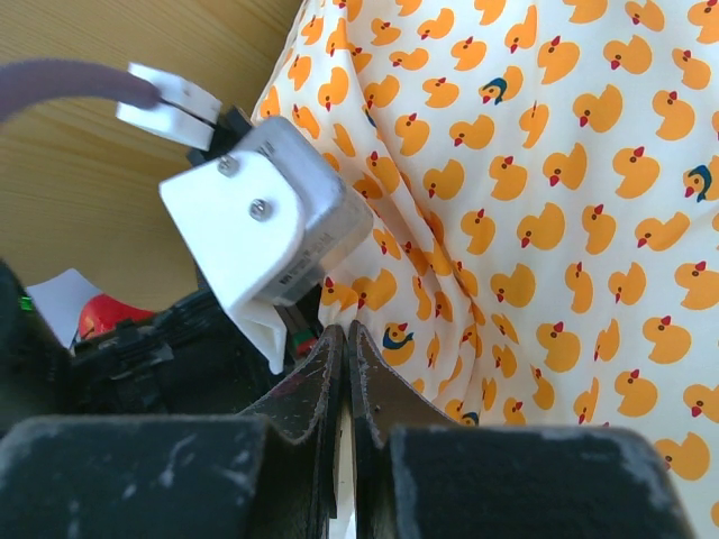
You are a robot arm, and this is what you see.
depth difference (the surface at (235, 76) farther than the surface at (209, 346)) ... 81 millimetres
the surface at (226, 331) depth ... 165 millimetres
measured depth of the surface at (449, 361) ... 161 millimetres
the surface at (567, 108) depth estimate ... 149 millimetres
